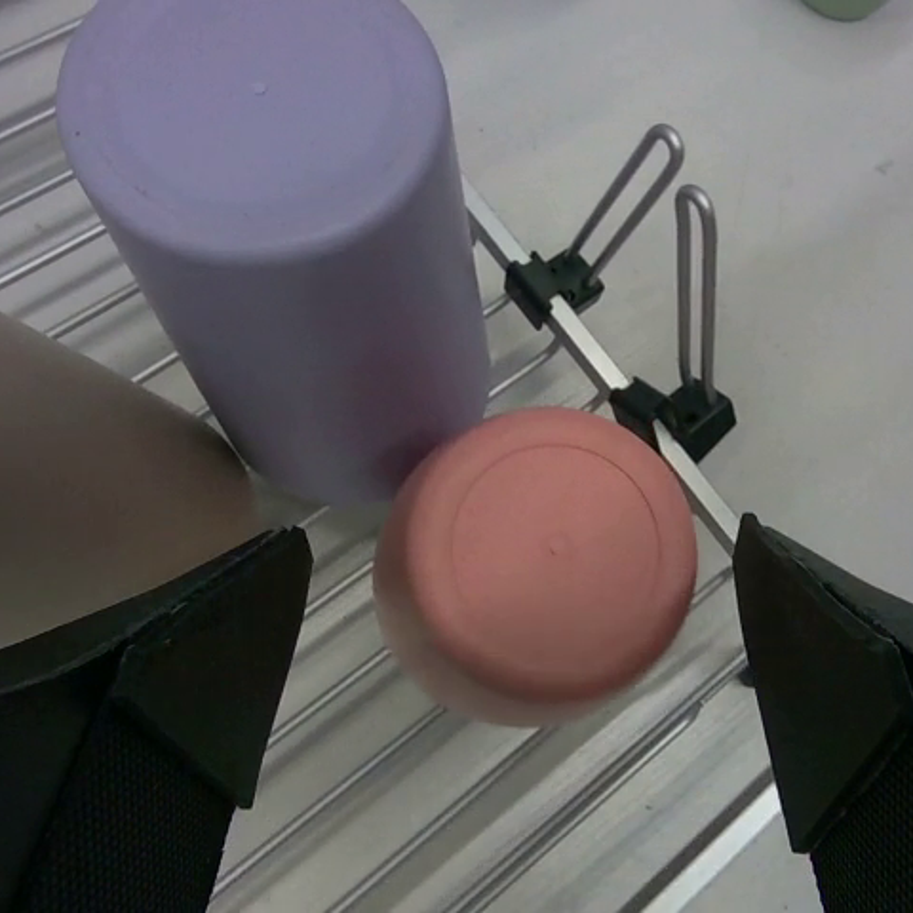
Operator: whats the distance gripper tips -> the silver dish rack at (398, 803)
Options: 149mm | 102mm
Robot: 149mm
